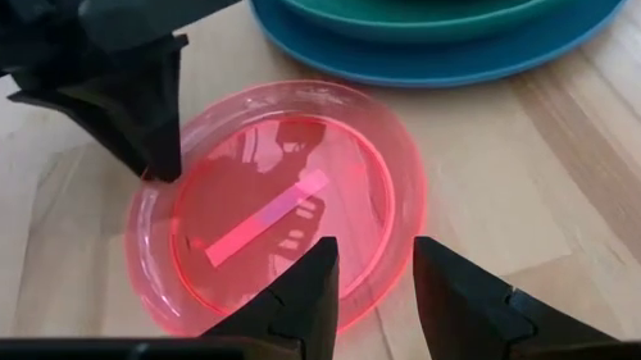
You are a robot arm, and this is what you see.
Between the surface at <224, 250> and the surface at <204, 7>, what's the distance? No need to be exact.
12 centimeters
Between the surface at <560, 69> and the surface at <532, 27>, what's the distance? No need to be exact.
3 centimeters
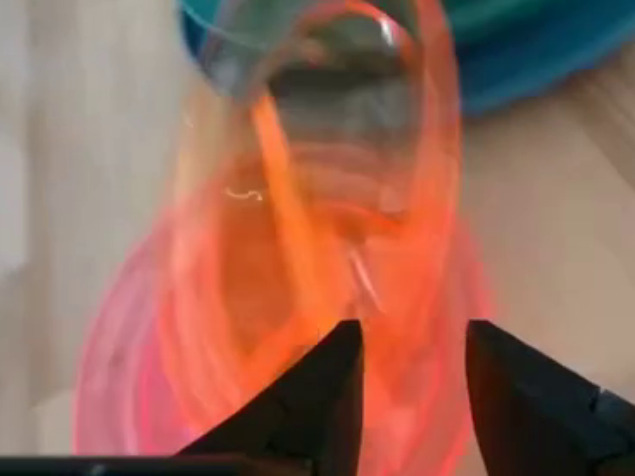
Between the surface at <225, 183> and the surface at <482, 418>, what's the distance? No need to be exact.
18 centimeters
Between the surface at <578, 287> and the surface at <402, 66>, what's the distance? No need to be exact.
12 centimeters
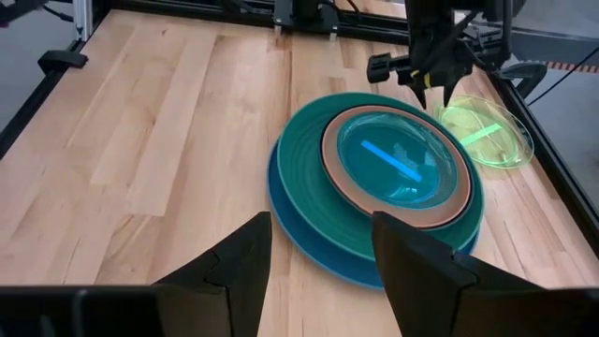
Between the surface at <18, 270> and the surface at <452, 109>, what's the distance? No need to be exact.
59 centimeters
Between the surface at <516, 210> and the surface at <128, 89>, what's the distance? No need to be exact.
56 centimeters
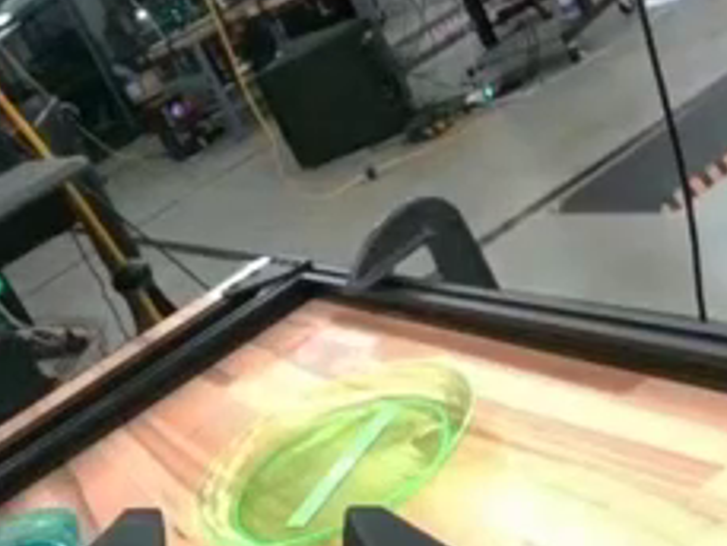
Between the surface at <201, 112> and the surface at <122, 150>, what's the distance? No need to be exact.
46 centimeters
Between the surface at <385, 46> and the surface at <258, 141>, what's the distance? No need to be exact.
122 centimeters
